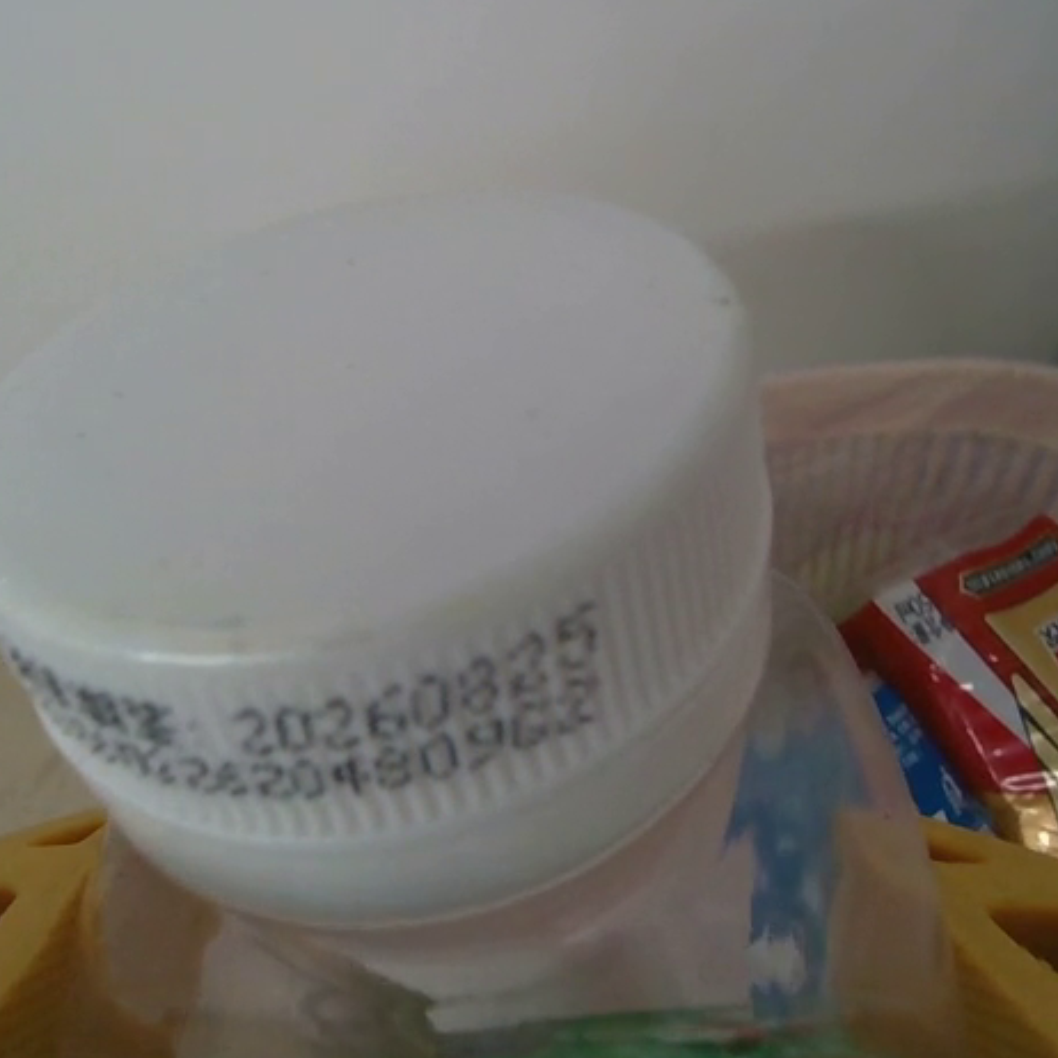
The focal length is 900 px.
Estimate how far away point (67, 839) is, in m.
0.082
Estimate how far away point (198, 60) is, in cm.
36.8
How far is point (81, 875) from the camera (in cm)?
7.4
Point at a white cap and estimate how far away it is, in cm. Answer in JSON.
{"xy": [360, 541], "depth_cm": 5.4}
